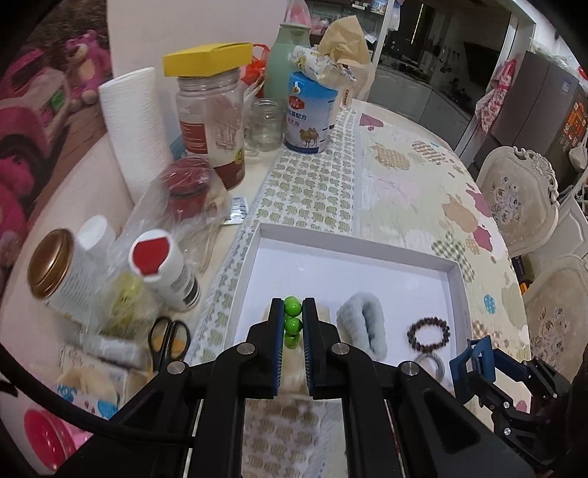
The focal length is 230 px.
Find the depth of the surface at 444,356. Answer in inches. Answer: 9.9 inches
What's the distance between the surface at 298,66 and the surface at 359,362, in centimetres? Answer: 46.8 centimetres
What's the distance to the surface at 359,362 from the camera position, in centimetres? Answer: 7.1 centimetres
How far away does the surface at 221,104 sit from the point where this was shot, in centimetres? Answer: 25.7 centimetres
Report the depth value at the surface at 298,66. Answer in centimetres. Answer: 33.2 centimetres
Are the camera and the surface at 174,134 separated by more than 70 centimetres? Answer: no
